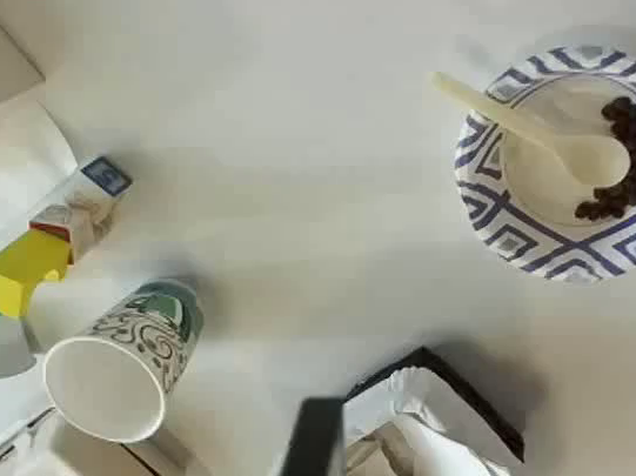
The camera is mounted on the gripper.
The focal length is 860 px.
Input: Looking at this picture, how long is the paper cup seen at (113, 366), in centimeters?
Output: 12.0 centimeters.
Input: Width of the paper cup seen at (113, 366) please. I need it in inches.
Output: 3.0 inches.
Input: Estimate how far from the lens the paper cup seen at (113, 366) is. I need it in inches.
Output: 23.9 inches.
